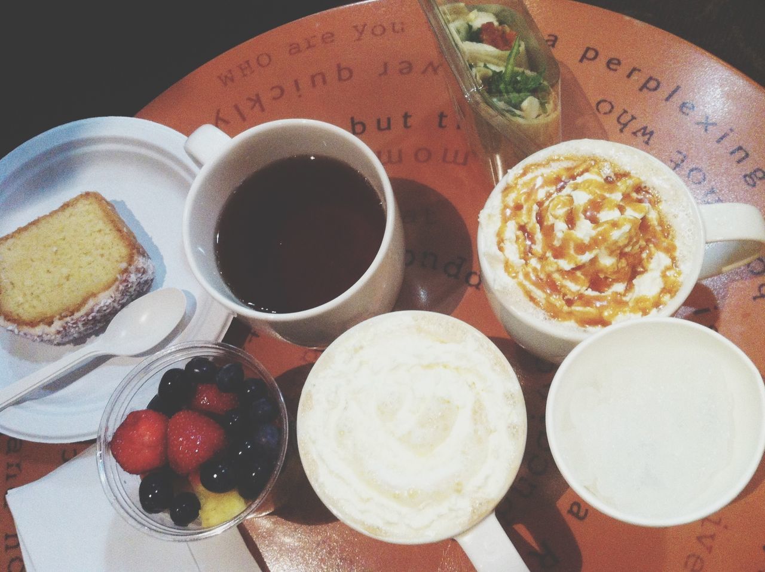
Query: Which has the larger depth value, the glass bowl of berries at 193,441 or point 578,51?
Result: Point 578,51
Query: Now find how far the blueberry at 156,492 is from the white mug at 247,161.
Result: Around 15.7 cm
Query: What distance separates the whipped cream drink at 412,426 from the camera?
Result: Around 33.6 cm
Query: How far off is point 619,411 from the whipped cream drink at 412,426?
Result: Around 8.6 cm
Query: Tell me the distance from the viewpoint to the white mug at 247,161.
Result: Around 37.9 cm
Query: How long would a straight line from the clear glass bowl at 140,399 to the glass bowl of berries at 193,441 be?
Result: Around 6.1 cm
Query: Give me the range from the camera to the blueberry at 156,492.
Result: Around 35.9 cm
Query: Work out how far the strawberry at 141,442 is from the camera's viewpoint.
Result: Around 36.1 cm
